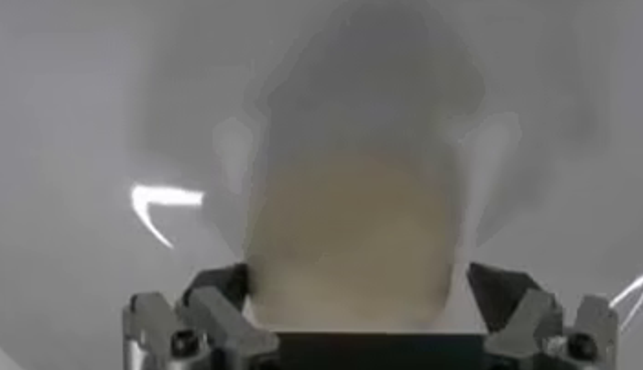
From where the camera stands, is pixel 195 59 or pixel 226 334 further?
pixel 195 59

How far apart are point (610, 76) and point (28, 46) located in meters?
0.228

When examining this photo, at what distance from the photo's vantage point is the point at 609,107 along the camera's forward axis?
24.1 cm

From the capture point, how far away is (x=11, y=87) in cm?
22.3

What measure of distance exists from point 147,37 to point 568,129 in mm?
172

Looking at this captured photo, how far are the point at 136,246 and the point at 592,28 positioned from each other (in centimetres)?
20.1

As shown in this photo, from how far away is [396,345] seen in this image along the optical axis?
6.53 inches

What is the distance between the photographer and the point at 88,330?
0.791 feet

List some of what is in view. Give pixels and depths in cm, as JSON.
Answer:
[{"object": "plate", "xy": [15, 70], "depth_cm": 22.2}]

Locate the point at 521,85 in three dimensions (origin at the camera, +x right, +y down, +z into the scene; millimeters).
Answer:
(80, -40, 237)

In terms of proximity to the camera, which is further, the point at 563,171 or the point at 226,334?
the point at 563,171

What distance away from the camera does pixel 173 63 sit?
228 mm

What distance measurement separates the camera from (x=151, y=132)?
0.765 feet

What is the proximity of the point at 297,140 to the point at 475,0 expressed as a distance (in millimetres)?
89

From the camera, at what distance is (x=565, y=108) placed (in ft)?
0.787

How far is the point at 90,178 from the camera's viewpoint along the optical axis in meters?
0.234

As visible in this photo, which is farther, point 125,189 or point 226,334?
point 125,189

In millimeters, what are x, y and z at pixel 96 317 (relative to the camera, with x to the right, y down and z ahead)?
(-88, 51, 242)
